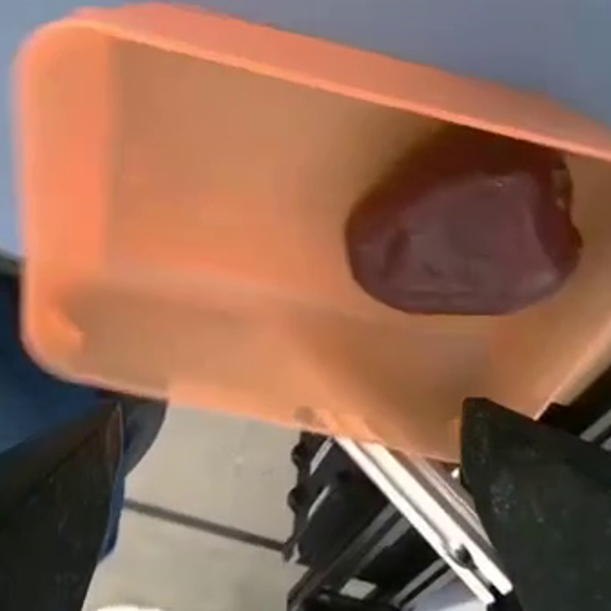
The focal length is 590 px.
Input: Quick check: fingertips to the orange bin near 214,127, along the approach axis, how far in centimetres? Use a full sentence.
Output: The forward distance from the fingertips along the approach axis to the orange bin near 214,127 is 15 cm.
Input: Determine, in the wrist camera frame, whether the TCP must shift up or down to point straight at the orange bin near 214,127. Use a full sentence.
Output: For pointing at the orange bin near 214,127, the required shift in the wrist image is up.
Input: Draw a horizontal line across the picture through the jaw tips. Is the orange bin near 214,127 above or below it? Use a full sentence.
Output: The orange bin near 214,127 appears above the jaw tips in the picture.
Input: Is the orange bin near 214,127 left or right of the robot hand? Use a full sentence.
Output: The lateral correction needed for the orange bin near 214,127 is to the left.
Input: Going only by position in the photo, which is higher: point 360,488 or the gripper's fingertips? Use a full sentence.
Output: In the photo, the gripper's fingertips appear higher than point 360,488.
